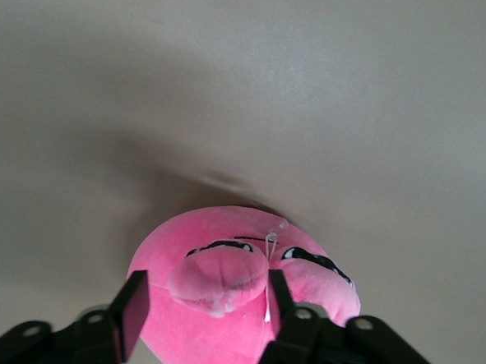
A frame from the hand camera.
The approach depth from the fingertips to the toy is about 0.3in.
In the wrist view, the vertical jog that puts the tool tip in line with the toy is 0.4in up.
